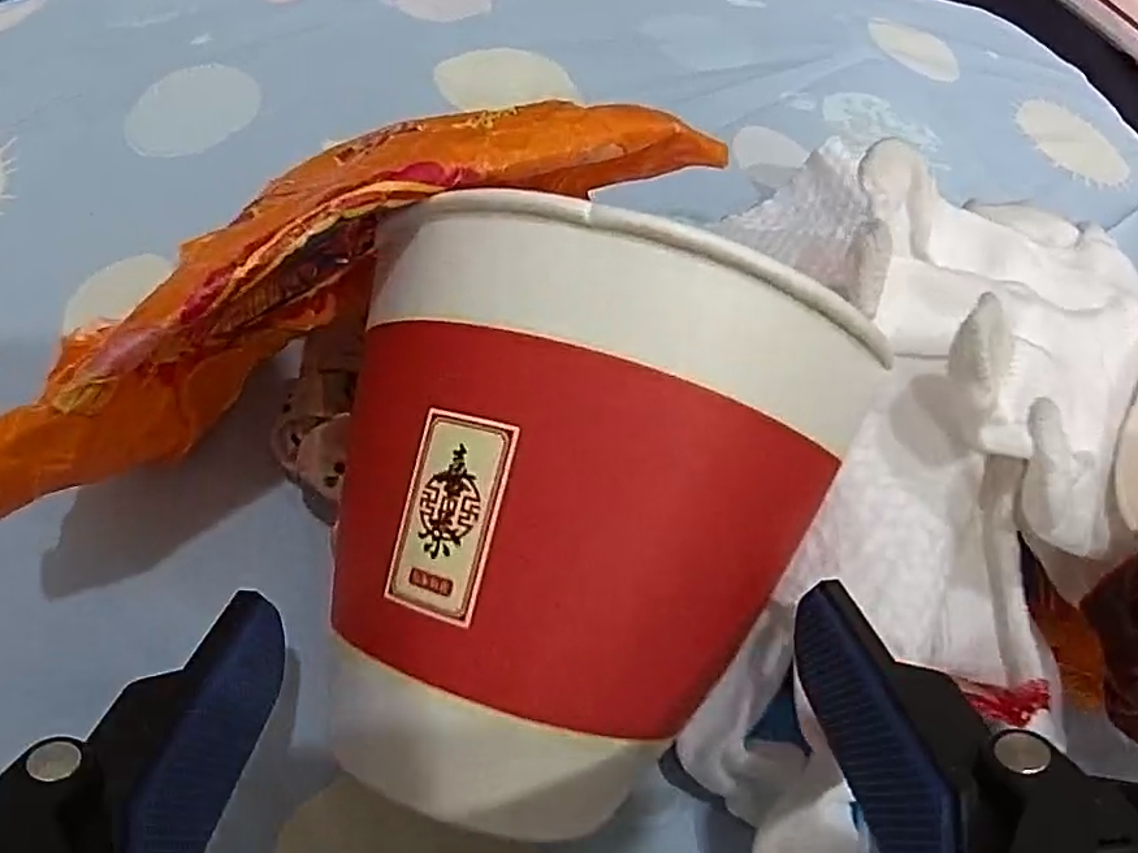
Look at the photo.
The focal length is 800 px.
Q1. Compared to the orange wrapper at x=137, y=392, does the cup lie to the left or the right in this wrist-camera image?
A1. Right

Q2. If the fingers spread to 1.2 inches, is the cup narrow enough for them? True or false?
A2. False

